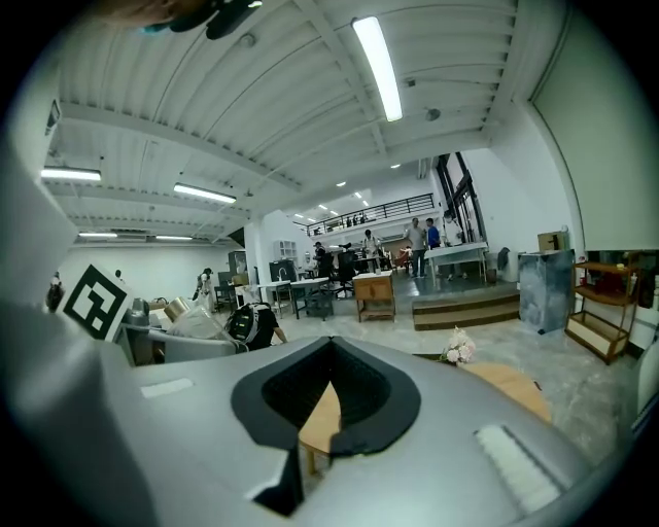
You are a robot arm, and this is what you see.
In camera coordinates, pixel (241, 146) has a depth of 163 centimeters.
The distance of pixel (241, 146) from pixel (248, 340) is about 236 centimeters.
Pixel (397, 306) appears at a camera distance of 238 centimeters.
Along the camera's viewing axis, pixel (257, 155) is 190 centimeters out.
